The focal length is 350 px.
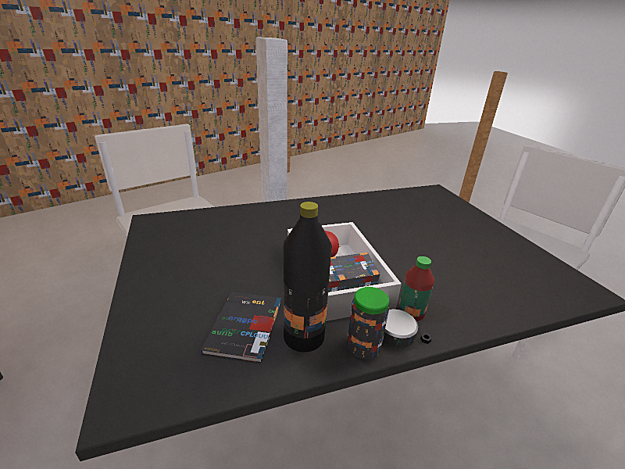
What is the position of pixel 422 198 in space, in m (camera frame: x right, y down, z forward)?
(0.441, -0.143, 1.391)

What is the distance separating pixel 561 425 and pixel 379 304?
1259 millimetres

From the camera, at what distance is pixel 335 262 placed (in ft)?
2.795

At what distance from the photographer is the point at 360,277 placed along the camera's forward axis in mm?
821

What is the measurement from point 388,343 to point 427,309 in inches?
6.42

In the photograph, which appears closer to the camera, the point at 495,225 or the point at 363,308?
the point at 363,308

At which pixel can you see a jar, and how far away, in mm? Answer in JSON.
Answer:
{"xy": [367, 322], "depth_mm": 641}

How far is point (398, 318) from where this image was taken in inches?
29.66

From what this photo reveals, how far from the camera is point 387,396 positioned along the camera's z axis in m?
1.421

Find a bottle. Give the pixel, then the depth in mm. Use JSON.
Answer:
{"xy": [417, 289], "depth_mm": 752}

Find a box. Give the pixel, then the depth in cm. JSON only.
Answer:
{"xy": [352, 272], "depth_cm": 83.0}

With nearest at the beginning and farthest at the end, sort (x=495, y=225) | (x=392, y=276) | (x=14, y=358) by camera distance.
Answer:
1. (x=392, y=276)
2. (x=495, y=225)
3. (x=14, y=358)

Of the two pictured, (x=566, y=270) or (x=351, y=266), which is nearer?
(x=351, y=266)

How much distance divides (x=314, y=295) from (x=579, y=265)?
4.683 ft

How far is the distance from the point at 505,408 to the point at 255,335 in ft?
4.011

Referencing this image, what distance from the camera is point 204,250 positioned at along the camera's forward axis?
101.1 centimetres

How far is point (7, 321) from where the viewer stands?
1685 millimetres

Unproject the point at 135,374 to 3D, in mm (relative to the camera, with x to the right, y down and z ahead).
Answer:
(-331, 262, 647)

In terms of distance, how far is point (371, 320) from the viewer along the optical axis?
638mm

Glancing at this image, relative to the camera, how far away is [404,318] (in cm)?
75.4
